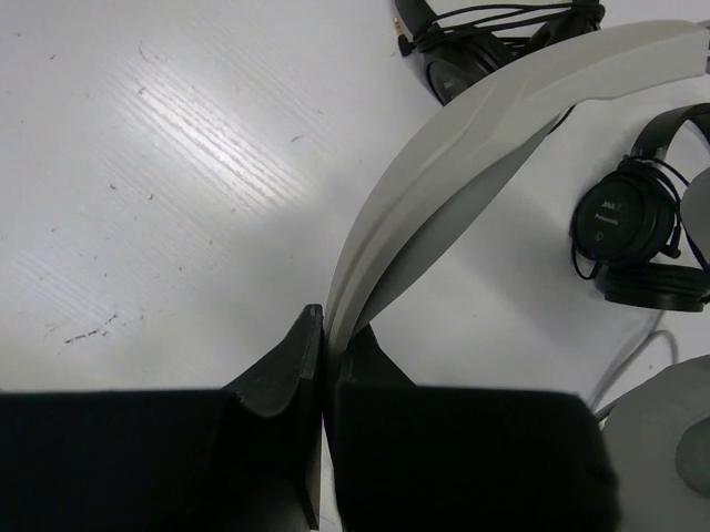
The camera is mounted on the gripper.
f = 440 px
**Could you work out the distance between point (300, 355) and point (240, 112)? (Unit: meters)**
Just about 0.256 meters.

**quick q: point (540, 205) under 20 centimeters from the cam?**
no

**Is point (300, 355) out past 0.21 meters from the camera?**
no

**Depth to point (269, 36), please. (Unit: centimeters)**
The camera is 30.7 centimeters from point (269, 36).

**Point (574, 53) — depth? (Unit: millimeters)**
That's 83 millimeters.

